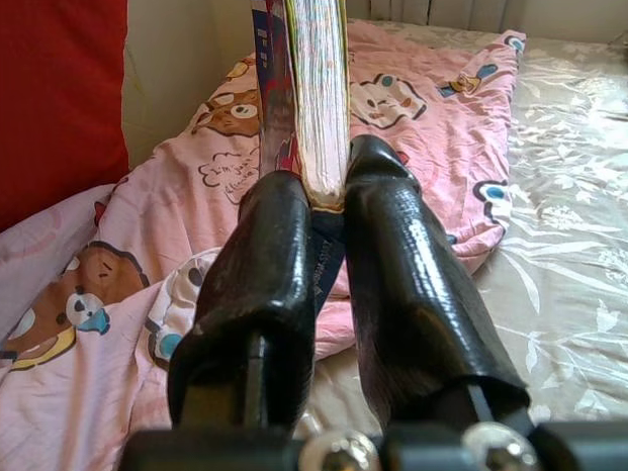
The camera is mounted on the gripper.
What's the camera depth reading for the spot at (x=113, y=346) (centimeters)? 40.3cm
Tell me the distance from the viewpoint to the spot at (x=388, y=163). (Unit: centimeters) 8.5cm
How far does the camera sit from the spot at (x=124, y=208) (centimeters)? 59.7cm
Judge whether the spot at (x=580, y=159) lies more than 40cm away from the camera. yes
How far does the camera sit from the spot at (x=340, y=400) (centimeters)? 43.3cm
